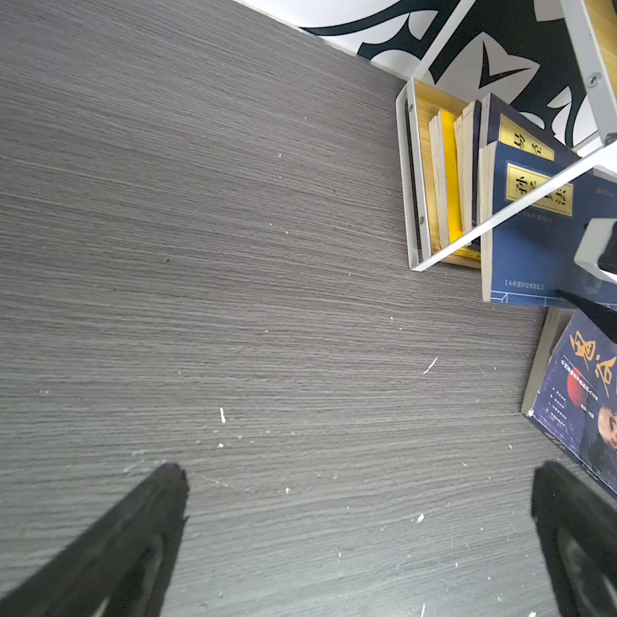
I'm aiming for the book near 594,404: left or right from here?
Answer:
Right
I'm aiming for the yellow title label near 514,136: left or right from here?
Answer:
Right
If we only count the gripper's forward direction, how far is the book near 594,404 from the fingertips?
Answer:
Approx. 0.242 meters
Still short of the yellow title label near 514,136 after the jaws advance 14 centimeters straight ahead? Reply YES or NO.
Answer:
YES
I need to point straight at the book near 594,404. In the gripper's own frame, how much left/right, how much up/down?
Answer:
0.271 meters right and 0.215 meters down
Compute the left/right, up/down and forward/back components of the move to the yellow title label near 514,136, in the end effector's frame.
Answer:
0.156 meters right, 0.045 meters up and 0.307 meters forward
